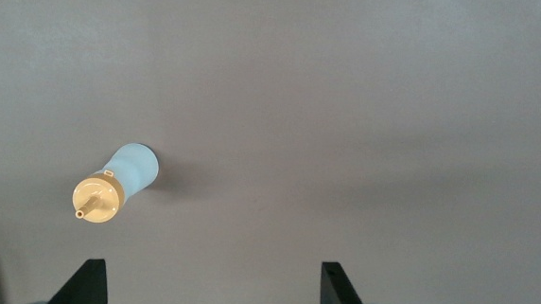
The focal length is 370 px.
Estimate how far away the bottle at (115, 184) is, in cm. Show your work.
True size ≈ 4.5 cm
Endpoints: (102, 169), (127, 199)
Apparent size = √((127 - 102)² + (199 - 169)²) = 39 px
Depth = focal length × true size / apparent size = 370 × 4.5 / 39 = 42.7 cm
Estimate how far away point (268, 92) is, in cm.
53.9
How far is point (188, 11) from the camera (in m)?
0.521
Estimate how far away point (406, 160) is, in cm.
55.4
